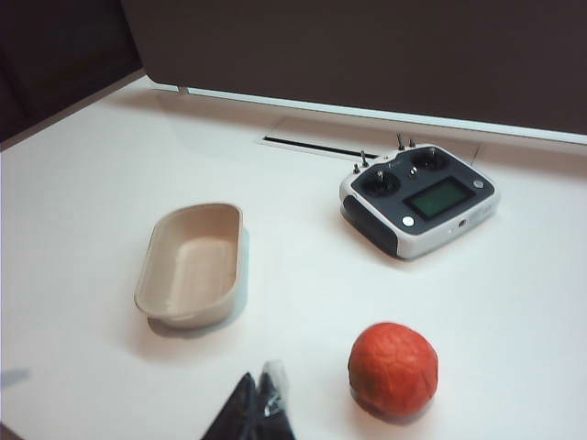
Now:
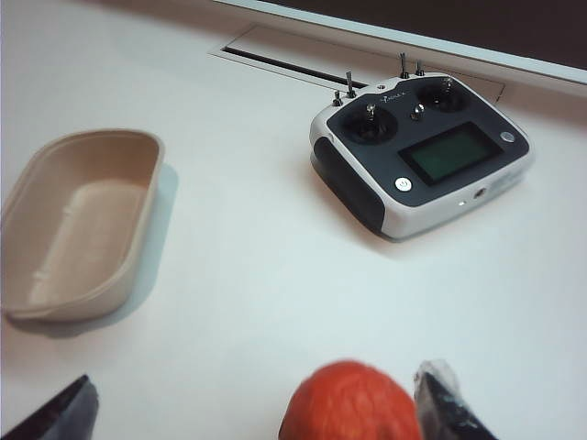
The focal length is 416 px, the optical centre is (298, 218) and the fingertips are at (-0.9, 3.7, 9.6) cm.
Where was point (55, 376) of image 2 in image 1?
[194, 361]
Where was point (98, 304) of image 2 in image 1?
[219, 312]
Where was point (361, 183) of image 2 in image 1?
[379, 223]
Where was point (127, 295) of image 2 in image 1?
[231, 309]
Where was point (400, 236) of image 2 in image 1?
[410, 257]
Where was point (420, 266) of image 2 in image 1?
[426, 276]
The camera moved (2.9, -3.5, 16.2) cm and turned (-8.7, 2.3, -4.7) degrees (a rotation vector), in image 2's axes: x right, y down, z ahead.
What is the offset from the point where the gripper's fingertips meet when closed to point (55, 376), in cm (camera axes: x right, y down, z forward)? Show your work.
In image 1: (194, 361)
Lens distortion: small
Corrected for the turn = (194, 361) rotated by (8.7, -2.3, 4.7) degrees = (172, 285)
Disparity in x = 172 - 55 = 117 px
Pixels from centre = 172 - 298 = -126 px
Depth = (focal length × move right - pixels from centre × move ahead) / disparity = (416 × 2.9 - (-126) × 16.2) / 117 = (1206.4 - (-2041.2)) / 117 = 3247.6 / 117 = 27.8 cm
Right of the camera = (x - centre x) × depth / focal length = (55 - 298) × 27.8 / 416 = -16.2 cm
Down from the camera = (y - centre y) × depth / focal length = (376 - 218) × 27.8 / 416 = 10.6 cm
Offset = (right, down, depth) - fingertips = (-16.2, 10.6, 27.8) - (-0.9, 3.7, 9.6) = (-15.3, 6.9, 18.2) cm
Would closing now pinch that exact spot? no
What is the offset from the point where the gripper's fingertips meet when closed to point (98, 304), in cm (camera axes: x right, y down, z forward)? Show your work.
In image 1: (219, 312)
Lens distortion: small
Corrected for the turn = (219, 312) rotated by (8.7, -2.3, 4.7) degrees = (199, 241)
Disparity in x = 199 - 98 = 101 px
Pixels from centre = 199 - 298 = -99 px
Depth = (focal length × move right - pixels from centre × move ahead) / disparity = (416 × 2.9 - (-99) × 16.2) / 101 = (1206.4 - (-1603.8)) / 101 = 2810.2 / 101 = 27.8 cm
Right of the camera = (x - centre x) × depth / focal length = (98 - 298) × 27.8 / 416 = -13.4 cm
Down from the camera = (y - centre y) × depth / focal length = (304 - 218) × 27.8 / 416 = 5.7 cm
Offset = (right, down, depth) - fingertips = (-13.4, 5.7, 27.8) - (-0.9, 3.7, 9.6) = (-12.5, 2.0, 18.2) cm
Would closing now pinch that exact spot? no
